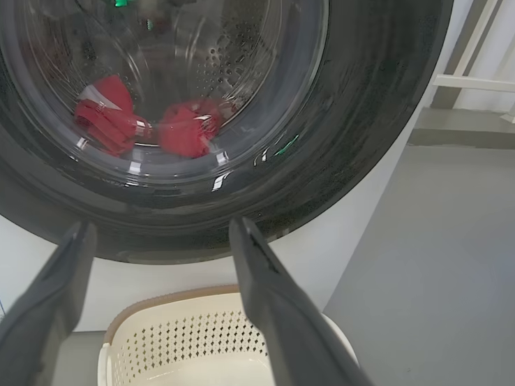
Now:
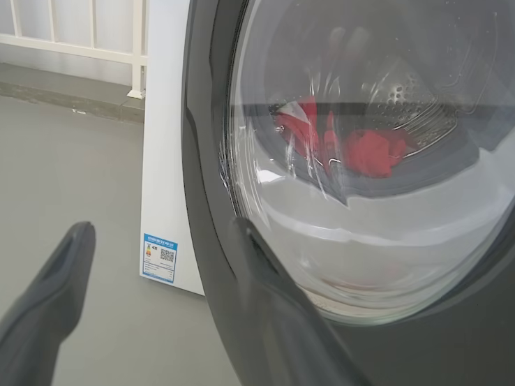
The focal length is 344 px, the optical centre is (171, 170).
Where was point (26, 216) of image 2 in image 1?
out of view
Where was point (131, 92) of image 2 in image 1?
out of view
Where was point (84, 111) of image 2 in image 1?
out of view
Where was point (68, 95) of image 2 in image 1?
out of view
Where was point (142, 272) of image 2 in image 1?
out of view
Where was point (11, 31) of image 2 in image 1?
out of view
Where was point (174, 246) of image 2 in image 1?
out of view
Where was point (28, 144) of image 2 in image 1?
out of view
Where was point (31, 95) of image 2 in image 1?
out of view
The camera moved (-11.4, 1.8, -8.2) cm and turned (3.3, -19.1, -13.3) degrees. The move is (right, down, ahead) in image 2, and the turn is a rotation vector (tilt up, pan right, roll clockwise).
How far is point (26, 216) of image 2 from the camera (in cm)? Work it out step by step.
In image 1: out of view, so can't triangulate
Depth by eye ≈ 77.3 cm
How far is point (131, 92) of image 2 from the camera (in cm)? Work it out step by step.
In image 1: out of view, so can't triangulate
Depth by eye ≈ 127.4 cm
